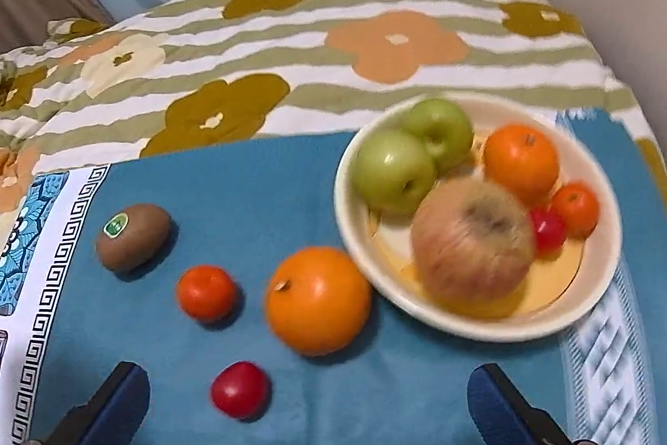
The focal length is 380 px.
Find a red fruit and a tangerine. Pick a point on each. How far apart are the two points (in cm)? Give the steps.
Red fruit: pixel (240, 393), depth ≈ 20.3 cm
Tangerine: pixel (316, 294), depth ≈ 19.4 cm
Gap in the image plane ≈ 7.1 cm
Depth gap = 20.3 − 19.4 = 0.9 cm
Total distance = √(gap in the image plane² + depth gap²) = √(7.1² + 0.9²) = 7.2 cm
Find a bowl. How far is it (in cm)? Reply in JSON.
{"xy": [563, 288], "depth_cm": 20.9}
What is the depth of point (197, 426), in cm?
21.9
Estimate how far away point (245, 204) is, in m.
0.30
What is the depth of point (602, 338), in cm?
19.3
